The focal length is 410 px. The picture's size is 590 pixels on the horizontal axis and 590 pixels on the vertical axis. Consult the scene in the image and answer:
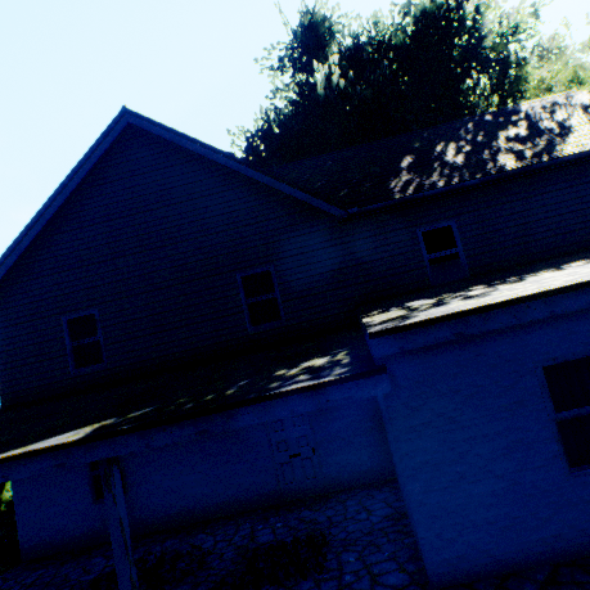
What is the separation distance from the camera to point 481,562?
5.07 meters

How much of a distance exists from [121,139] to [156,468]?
924 cm

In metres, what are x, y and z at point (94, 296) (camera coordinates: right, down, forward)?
(-5.49, 0.06, 11.96)

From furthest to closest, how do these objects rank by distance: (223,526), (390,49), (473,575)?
(390,49), (223,526), (473,575)

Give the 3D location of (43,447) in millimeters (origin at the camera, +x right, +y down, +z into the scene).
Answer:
(-3511, 2167, 6070)

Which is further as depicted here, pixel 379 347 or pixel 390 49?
pixel 390 49

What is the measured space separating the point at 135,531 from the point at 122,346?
4803 millimetres

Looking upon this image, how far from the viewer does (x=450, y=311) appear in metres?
5.54

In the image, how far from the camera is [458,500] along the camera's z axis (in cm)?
522

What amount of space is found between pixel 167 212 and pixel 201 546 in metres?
8.43

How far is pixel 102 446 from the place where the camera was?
237 inches

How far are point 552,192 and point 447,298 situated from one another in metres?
6.01

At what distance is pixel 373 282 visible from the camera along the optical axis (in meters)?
10.8

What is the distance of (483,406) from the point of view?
17.5 feet

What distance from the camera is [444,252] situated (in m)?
10.6

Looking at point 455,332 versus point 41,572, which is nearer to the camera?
point 455,332

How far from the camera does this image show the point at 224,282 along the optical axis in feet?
37.5

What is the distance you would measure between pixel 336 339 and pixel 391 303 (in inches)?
55.9

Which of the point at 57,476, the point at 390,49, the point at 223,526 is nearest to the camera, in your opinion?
the point at 223,526

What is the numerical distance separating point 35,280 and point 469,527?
40.7ft

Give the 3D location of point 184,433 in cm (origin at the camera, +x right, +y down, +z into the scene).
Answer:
(-152, 196, 587)

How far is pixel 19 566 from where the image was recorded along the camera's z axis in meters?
10.8
